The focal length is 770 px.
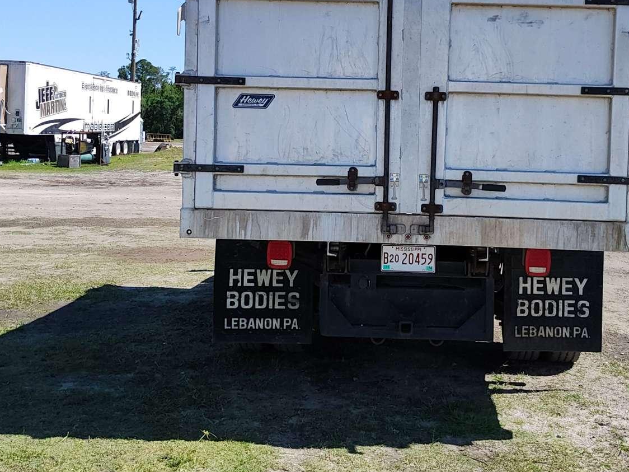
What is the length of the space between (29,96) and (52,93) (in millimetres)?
1569

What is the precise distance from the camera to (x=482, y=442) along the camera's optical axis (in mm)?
4686

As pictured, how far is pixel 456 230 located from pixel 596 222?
0.92 meters

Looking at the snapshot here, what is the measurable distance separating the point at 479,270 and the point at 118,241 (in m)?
8.74

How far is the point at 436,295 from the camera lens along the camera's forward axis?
5.23m

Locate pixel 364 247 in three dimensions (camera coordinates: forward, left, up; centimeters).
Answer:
(540, -36, -8)

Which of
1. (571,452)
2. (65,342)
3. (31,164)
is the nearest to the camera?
(571,452)

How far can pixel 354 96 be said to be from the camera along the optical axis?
495 cm

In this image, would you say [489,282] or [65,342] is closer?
[489,282]

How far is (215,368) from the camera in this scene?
6155mm

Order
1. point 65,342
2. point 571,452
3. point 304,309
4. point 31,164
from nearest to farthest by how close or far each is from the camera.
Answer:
1. point 571,452
2. point 304,309
3. point 65,342
4. point 31,164

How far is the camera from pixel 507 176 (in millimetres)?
4892

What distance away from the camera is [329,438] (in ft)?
15.6

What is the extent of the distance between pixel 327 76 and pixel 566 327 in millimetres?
2457

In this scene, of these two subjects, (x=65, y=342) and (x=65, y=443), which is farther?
(x=65, y=342)

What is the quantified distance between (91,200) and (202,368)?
1403cm

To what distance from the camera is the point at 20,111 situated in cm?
2912

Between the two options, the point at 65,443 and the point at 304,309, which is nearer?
the point at 65,443

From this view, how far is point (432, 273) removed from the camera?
5.09 m

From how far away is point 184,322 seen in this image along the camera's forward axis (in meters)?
7.64

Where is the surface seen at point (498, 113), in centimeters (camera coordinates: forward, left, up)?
(487, -121, 80)

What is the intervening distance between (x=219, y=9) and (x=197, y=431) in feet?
8.69

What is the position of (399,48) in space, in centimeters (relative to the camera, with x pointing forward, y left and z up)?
(483, -54, 121)
